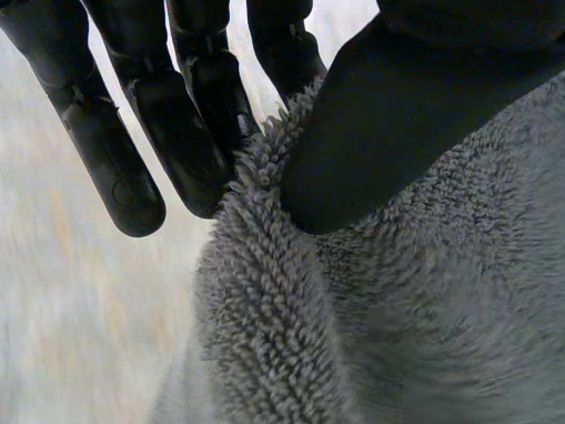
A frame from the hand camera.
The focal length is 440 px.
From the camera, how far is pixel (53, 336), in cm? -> 57.6 centimetres
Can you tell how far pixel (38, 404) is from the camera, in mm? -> 545 millimetres
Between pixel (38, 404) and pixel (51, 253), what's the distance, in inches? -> 8.0 inches
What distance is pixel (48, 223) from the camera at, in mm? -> 627 millimetres
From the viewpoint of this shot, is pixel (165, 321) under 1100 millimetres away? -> yes
